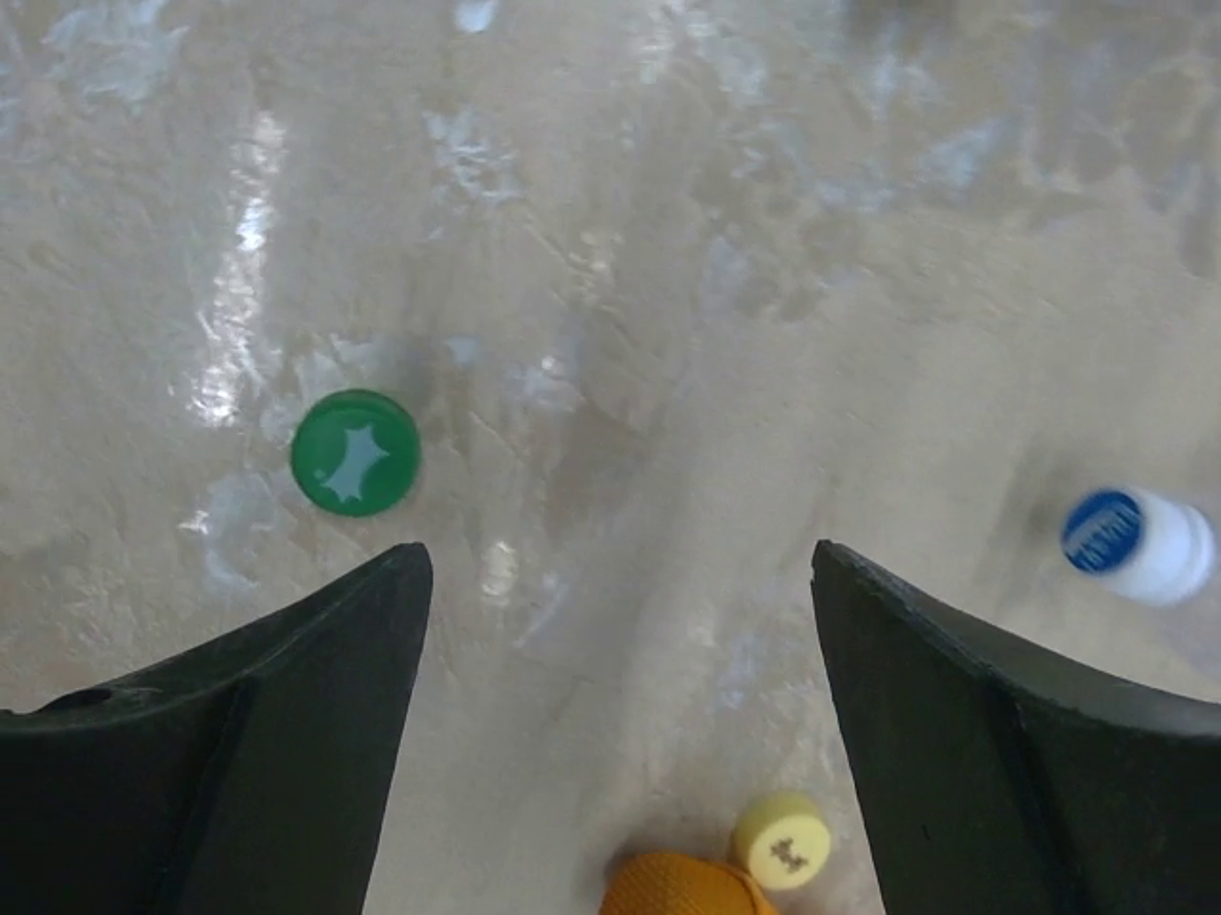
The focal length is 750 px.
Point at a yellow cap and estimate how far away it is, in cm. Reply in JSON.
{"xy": [783, 837], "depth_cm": 23.7}
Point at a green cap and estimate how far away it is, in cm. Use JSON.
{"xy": [353, 458], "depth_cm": 17.5}
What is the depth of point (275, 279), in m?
0.173
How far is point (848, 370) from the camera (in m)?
0.212
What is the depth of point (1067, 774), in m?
0.062
